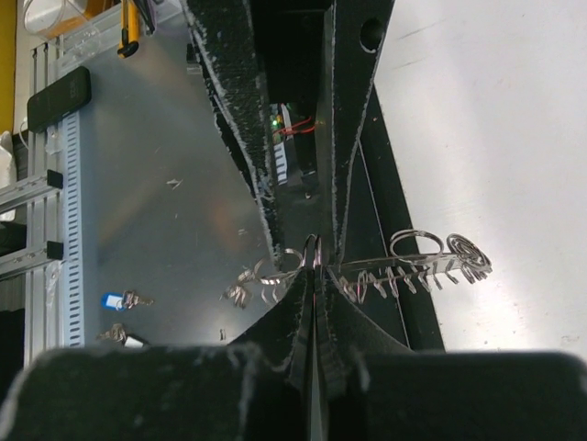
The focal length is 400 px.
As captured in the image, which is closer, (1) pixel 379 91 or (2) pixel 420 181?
(2) pixel 420 181

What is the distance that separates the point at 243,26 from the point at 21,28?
104.16 inches

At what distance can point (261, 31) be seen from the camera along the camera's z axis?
137mm

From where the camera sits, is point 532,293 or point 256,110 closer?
point 256,110

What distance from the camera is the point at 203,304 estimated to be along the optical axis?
0.531 m

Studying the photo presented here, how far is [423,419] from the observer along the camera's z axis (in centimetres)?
2.9

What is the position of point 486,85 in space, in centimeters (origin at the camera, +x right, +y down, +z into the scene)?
(22.5, -15.7, 44.7)

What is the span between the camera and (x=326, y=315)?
94 mm

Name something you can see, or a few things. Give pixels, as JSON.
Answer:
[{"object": "keyring", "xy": [465, 257]}]

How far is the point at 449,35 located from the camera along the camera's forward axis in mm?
477

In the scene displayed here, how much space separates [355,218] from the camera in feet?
1.561

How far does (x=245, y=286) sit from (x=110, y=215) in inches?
10.51

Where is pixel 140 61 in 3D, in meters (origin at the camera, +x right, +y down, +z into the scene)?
(-0.253, -0.265, 0.675)

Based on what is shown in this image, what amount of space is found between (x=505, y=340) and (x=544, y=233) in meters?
0.117

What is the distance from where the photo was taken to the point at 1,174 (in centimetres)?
194.5

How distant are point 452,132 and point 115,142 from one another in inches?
20.36

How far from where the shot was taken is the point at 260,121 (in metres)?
0.136

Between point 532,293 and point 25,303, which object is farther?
point 25,303
